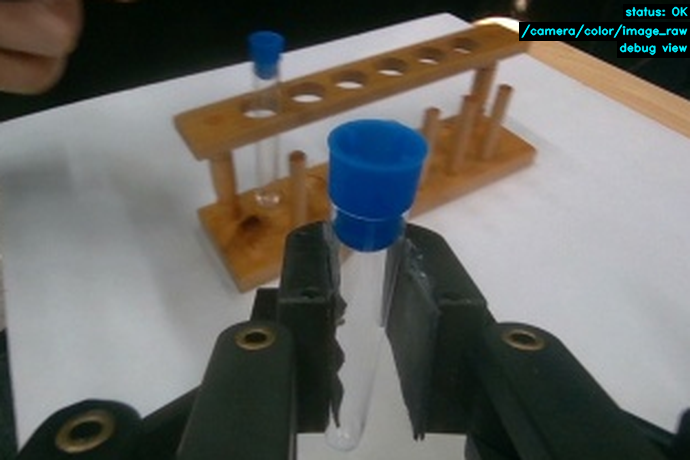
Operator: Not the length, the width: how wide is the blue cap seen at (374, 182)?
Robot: 0.5 inches
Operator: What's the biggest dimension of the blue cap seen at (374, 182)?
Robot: 0.8 inches
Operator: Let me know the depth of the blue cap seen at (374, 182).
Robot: 2.5 inches
